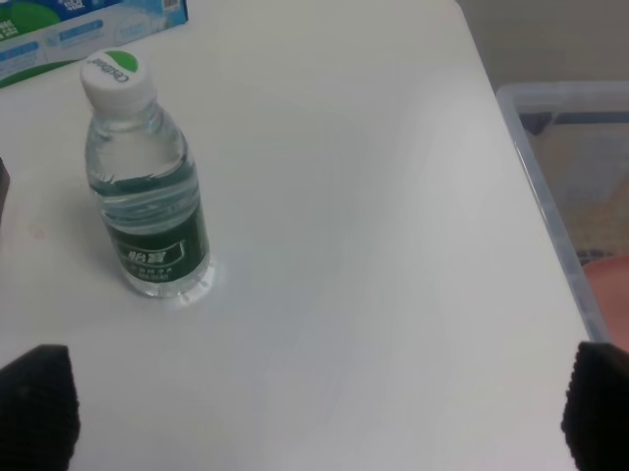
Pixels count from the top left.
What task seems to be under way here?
The gripper seems to be getting ready to pick up something from the table, probably the bottle.
How far into the scene is point (199, 250), counting from the camera?
Roughly 39.8 centimeters
Camera-to-plastic bin at (570, 186) range?
Roughly 69.4 centimeters
Can you estimate how far the plastic bin at (570, 186) is from point (409, 420)?
Roughly 43.6 centimeters
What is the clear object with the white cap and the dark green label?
It is a plastic bottle of water.
In three-dimensional space, how far apart are point (199, 250) and point (90, 411)?
Roughly 12.0 centimeters
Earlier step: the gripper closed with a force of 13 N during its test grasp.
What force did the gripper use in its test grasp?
It used a force of 13 N.
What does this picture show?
A white tabletop holds a small clear bottle with a white cap and green label, with part of a blue and green package behind it, a clear plastic container at the right, and dark gripper tips at the lower corners.
